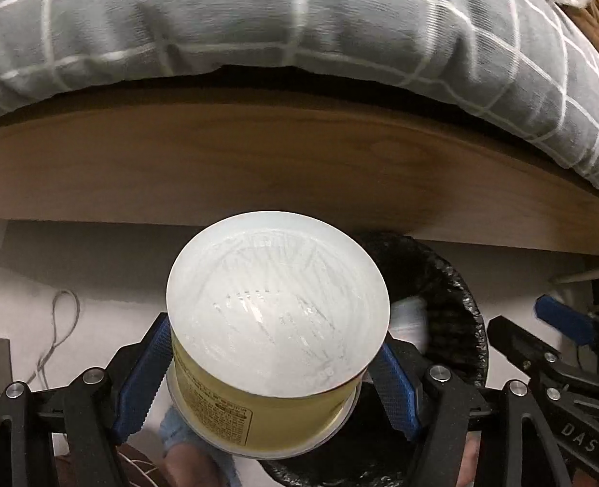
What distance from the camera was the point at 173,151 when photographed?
165 millimetres

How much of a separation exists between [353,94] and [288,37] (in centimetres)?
7.0

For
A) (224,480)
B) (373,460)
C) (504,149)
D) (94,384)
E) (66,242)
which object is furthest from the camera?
(66,242)

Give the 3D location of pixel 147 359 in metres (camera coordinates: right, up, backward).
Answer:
(-0.044, -0.035, -0.075)

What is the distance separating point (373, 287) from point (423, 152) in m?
0.12

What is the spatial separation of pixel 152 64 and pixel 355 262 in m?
0.10

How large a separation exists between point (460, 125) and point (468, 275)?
1.897 ft

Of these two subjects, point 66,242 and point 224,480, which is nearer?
point 224,480

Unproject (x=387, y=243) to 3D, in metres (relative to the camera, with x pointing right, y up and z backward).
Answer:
(0.089, 0.000, -0.293)

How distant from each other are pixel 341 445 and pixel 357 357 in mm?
316

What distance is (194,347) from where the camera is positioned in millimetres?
64

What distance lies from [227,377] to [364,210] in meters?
0.21

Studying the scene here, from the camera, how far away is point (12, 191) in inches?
7.22

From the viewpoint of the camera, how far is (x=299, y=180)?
20.5 cm

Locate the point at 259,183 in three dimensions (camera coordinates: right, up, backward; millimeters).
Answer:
(-28, 43, -206)

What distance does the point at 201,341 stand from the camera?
0.07 m

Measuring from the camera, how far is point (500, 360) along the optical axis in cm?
58.7

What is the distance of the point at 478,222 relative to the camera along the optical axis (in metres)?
0.27

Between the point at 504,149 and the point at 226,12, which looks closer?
the point at 226,12

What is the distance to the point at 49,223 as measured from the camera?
0.48 meters

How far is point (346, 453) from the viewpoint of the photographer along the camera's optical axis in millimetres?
279

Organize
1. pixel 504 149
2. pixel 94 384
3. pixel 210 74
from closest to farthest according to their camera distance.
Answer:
1. pixel 94 384
2. pixel 210 74
3. pixel 504 149

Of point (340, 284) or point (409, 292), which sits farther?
point (409, 292)
